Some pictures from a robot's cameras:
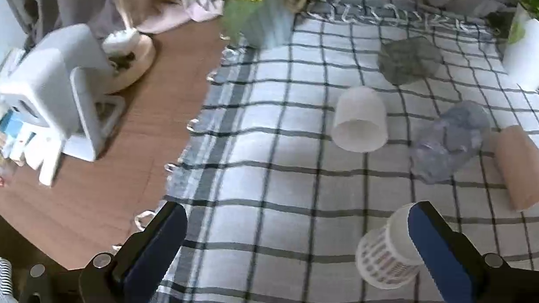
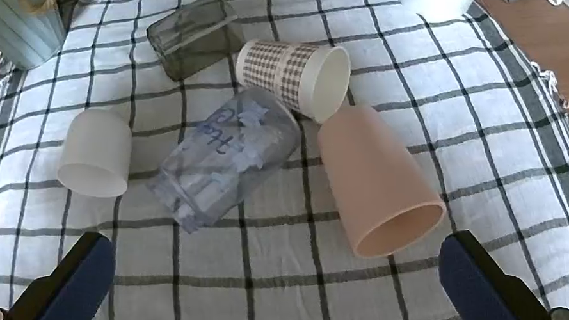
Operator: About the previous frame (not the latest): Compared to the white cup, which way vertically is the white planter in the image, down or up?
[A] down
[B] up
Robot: B
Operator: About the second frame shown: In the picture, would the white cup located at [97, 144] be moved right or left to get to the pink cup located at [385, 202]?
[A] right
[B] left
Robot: A
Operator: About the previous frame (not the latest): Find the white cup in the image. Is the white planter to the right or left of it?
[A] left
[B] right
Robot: B
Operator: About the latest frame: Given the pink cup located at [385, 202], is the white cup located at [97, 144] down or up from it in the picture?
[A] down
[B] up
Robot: B
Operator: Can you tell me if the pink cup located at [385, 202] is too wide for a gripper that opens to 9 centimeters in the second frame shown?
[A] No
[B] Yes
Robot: A
